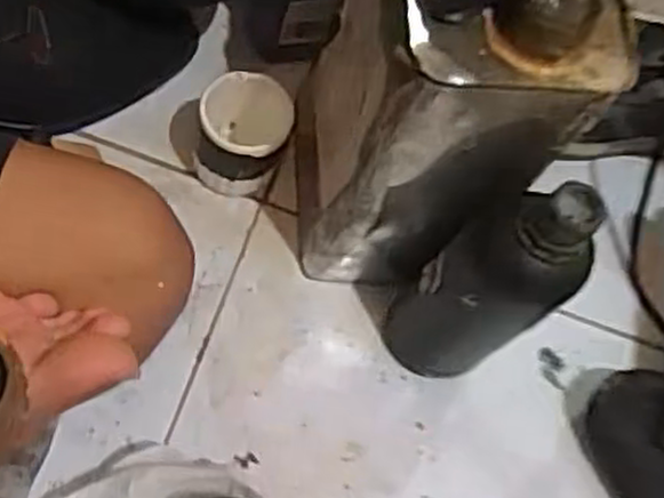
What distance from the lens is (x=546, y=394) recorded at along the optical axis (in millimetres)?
616

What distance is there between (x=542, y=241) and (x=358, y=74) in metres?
0.197

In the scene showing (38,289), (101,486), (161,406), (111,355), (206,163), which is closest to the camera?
(111,355)

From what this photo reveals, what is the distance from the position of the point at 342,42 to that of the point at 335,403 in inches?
9.56

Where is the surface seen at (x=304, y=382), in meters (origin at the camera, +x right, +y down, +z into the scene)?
(-0.020, 0.090, 0.578)

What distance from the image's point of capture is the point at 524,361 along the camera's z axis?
62.4 cm

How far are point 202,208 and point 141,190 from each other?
150 millimetres

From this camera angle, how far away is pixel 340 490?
553 mm

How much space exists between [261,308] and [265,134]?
124 mm

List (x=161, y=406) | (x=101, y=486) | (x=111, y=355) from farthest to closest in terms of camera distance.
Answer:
(x=161, y=406) → (x=101, y=486) → (x=111, y=355)

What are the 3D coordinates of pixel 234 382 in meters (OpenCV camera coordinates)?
(-0.066, 0.089, 0.565)

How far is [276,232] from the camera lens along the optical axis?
628 mm

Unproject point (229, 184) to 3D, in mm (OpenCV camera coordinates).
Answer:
(-77, -47, 628)

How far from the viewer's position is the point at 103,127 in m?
0.620

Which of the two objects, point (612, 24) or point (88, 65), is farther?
point (88, 65)

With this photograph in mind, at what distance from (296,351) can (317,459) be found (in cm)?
7.5

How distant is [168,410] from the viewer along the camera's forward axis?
21.45 inches

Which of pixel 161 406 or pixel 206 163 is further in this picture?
pixel 206 163

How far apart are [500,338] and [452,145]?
13.9cm

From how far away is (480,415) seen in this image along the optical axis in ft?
1.966

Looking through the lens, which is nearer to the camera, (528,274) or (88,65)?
(528,274)

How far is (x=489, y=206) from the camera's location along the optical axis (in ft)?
1.604

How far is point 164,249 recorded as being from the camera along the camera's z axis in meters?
0.461
